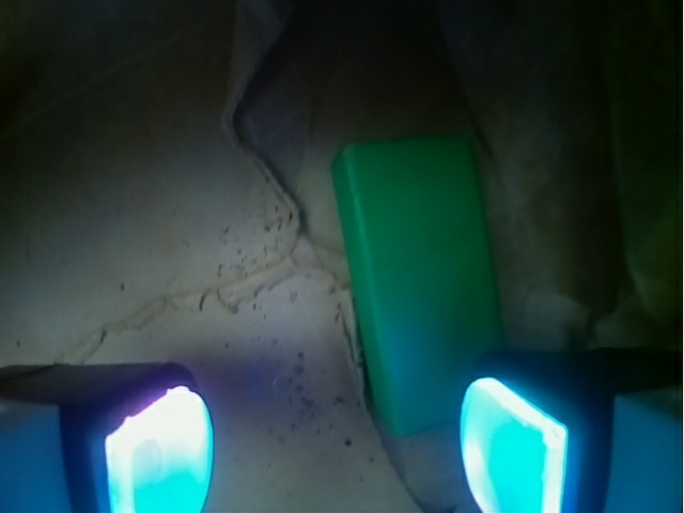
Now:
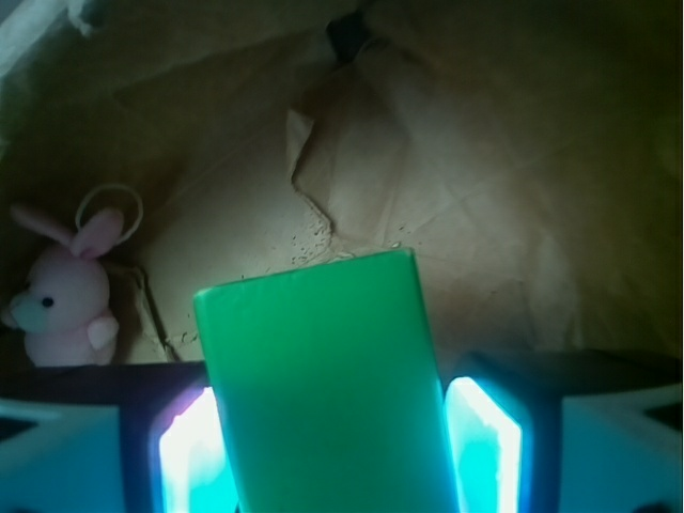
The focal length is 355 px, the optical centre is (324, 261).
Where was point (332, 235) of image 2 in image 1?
[300, 236]
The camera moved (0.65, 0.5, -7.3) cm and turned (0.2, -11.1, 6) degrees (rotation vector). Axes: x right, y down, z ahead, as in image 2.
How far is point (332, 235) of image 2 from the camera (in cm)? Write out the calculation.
Match in image 1: (300, 236)
Lens distortion: small
With the camera's turn undone = (300, 236) rotated by (-0.2, 11.1, -6) degrees = (366, 236)
Shift in x = 366 - 332 = 34 px
Pixels from centre = 366 - 324 = 42 px
Depth = (focal length * move right - pixels from centre * move ahead) / shift = (355 * 0.65 - 42 * (-7.3)) / 34 = (230.75 - (-306.6)) / 34 = 537.35 / 34 = 15.8 cm
